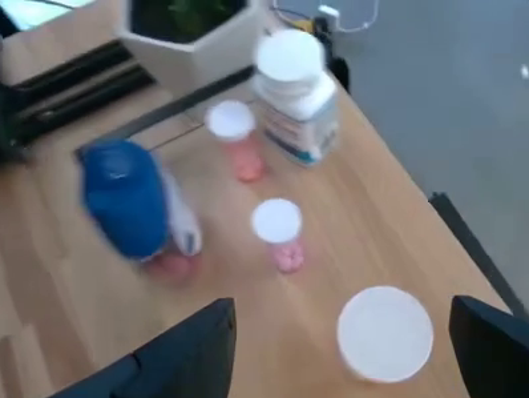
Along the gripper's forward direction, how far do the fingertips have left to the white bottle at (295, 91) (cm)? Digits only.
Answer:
17.0
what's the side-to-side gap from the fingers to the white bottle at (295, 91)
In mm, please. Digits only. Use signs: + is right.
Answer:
-18
